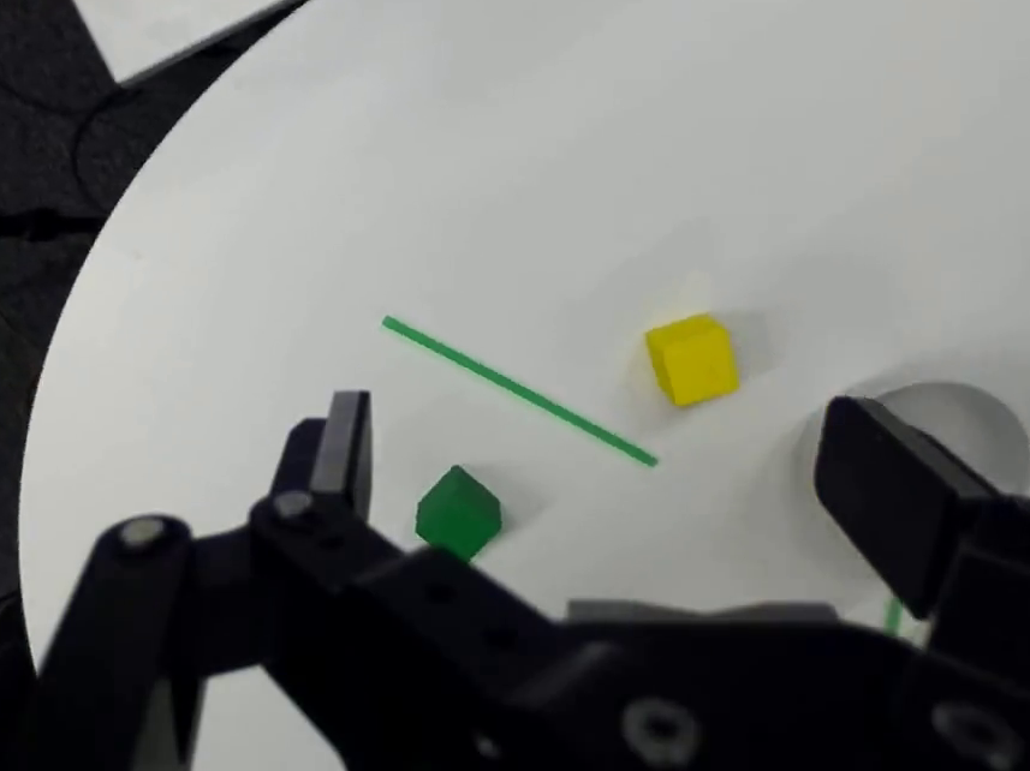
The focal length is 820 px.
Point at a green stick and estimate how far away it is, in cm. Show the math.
Position in the image: (521, 389)
Edges: (383, 318), (656, 463)
Apparent size = √((656 − 383)² + (463 − 318)²) = 309 px
Actual size ≈ 25.2 cm
Distance = focal length × actual size ÷ apparent size = 820 × 25.2 ÷ 309 = 66.9 cm
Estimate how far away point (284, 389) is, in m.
0.664
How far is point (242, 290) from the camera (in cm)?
64.5
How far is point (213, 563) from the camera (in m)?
0.113
